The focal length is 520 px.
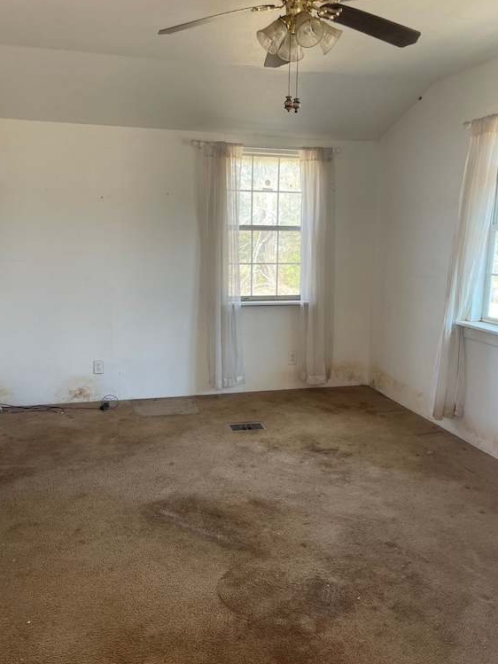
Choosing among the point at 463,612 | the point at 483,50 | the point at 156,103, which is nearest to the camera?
the point at 463,612

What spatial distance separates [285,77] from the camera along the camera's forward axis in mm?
4012

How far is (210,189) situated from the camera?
453 centimetres

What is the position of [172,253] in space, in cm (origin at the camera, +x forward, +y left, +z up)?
(467, 69, 70)

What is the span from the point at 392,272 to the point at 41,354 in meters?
3.25

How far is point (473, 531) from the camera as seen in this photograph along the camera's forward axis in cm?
268

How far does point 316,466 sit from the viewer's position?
11.2 feet

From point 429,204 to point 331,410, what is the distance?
1.90m

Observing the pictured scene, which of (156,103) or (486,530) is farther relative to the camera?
(156,103)

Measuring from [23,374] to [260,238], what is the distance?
2.43 meters

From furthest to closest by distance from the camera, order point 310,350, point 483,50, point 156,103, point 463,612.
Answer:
point 310,350 → point 156,103 → point 483,50 → point 463,612

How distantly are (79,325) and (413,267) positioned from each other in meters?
2.96

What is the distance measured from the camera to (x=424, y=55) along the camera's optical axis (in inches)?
140

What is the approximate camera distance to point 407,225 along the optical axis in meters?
4.58

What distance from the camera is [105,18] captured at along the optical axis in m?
2.98

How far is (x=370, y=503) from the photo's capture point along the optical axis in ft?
9.66

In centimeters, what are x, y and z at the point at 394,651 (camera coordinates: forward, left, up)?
(189, -53, -117)

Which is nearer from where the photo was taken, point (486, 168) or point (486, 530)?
point (486, 530)

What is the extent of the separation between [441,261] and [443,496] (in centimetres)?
188

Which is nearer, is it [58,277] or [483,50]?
[483,50]

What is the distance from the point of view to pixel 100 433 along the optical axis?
391 cm

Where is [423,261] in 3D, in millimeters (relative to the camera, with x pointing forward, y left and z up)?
(4347, -1452, 584)

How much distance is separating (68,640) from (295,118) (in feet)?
13.5
